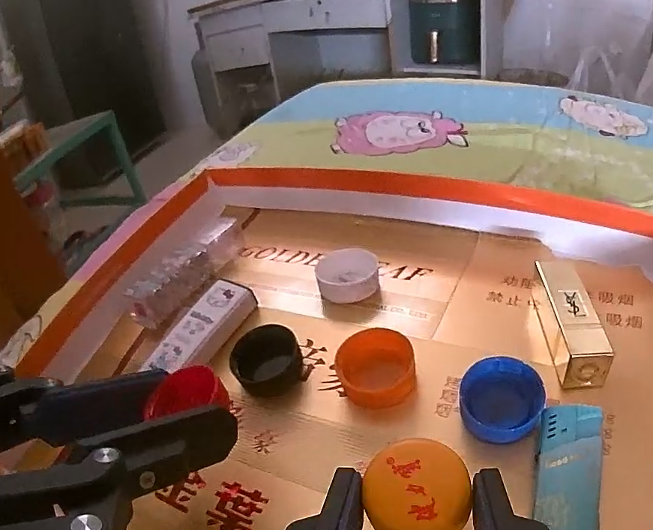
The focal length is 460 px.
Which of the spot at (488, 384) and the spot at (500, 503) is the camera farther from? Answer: the spot at (488, 384)
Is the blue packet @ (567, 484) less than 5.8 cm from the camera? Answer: nope
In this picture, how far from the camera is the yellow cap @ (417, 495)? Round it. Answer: 10 cm
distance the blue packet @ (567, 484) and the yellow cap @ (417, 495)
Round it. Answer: 5 cm
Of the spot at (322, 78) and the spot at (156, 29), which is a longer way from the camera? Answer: the spot at (156, 29)
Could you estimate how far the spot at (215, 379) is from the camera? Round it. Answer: 15 cm
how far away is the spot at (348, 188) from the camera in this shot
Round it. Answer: 27 cm
